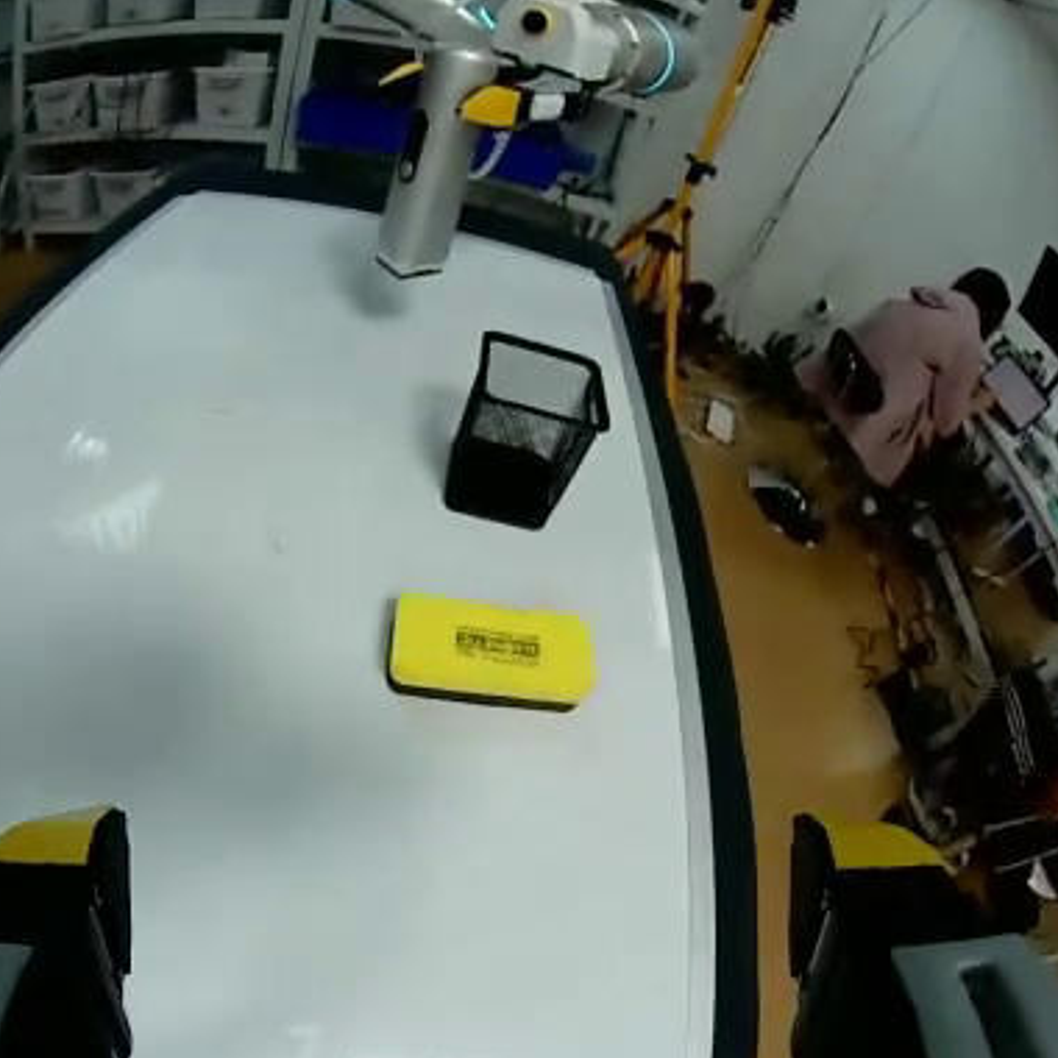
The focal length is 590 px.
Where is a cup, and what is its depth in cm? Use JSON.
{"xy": [527, 424], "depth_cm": 32.5}
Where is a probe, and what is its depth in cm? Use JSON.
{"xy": [419, 165], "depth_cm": 33.8}
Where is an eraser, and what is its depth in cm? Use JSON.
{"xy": [494, 650], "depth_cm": 30.2}
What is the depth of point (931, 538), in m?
1.82
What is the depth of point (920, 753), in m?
1.37
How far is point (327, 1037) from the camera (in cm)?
19.4
